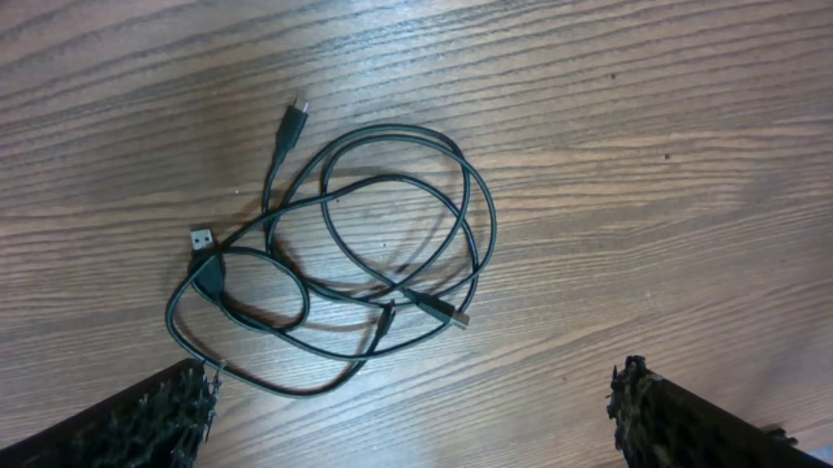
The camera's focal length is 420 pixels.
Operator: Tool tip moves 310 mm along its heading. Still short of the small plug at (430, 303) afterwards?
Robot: no
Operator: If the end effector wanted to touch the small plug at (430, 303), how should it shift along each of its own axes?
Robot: 9 mm to the right / 100 mm down / 172 mm forward
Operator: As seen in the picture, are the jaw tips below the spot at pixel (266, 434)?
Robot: no
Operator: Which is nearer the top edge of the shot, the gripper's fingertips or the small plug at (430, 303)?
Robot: the small plug at (430, 303)
